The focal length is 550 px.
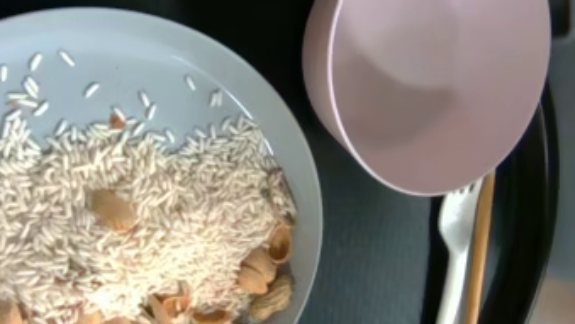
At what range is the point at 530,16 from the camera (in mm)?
257

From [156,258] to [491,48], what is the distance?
0.19 m

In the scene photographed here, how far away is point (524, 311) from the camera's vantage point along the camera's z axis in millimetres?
340

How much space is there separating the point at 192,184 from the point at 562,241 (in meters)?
0.24

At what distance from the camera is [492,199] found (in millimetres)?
327

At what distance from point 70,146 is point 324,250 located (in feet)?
0.44

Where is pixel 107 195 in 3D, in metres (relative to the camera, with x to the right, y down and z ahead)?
(-0.070, 0.013, 0.216)

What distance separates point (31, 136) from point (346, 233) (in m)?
0.16

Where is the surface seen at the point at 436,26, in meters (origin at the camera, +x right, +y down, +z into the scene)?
(0.076, -0.069, 0.282)

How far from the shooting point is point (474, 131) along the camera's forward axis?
0.902 feet

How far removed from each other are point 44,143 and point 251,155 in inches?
3.36

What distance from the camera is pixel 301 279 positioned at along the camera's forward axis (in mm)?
262

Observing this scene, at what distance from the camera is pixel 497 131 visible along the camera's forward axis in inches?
10.56

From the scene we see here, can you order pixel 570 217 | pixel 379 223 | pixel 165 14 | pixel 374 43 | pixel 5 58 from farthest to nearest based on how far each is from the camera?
pixel 570 217 → pixel 379 223 → pixel 374 43 → pixel 165 14 → pixel 5 58

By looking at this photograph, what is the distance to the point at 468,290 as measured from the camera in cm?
31.9

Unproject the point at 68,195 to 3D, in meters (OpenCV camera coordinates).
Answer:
(-0.083, 0.013, 0.212)

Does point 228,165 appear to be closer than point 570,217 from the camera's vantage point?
Yes

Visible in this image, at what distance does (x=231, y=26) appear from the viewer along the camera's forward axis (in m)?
0.24

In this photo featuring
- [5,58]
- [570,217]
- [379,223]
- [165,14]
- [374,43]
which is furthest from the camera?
[570,217]

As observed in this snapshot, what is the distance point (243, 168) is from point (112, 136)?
0.06 metres

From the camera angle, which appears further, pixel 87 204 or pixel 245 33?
pixel 245 33

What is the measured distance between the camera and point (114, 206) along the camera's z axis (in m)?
0.22

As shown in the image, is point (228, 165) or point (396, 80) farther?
point (396, 80)
